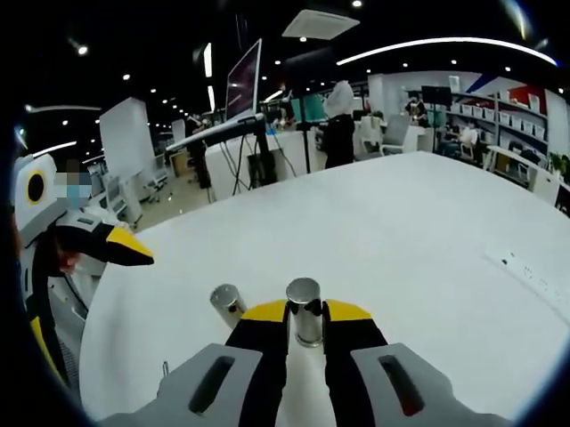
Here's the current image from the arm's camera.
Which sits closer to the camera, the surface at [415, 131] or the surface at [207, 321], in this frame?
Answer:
the surface at [207, 321]
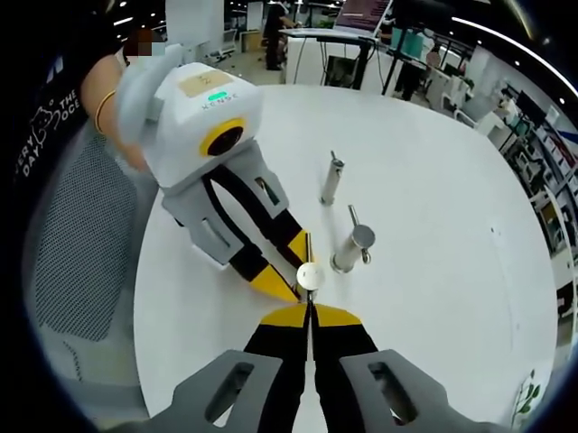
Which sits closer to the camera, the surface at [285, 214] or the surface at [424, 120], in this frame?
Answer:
the surface at [285, 214]
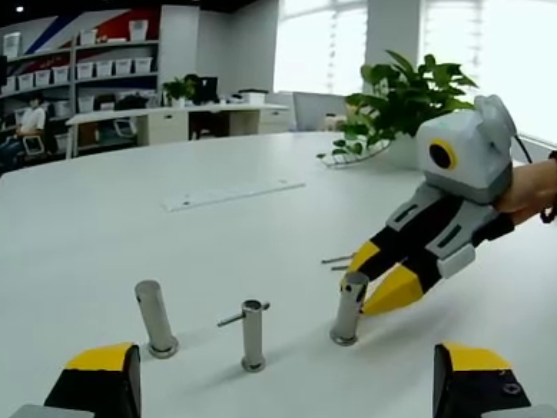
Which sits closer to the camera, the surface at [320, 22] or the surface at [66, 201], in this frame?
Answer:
the surface at [66, 201]
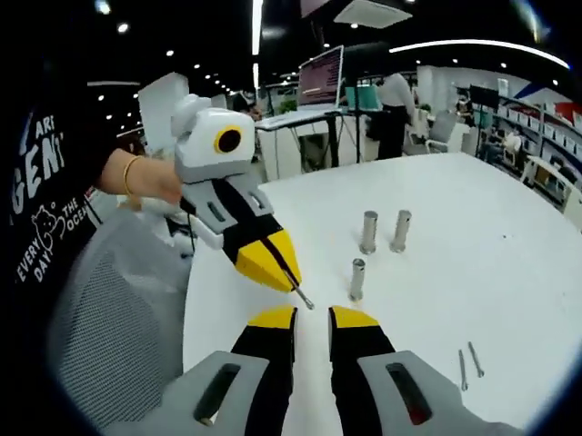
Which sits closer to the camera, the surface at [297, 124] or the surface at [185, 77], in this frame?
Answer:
the surface at [297, 124]
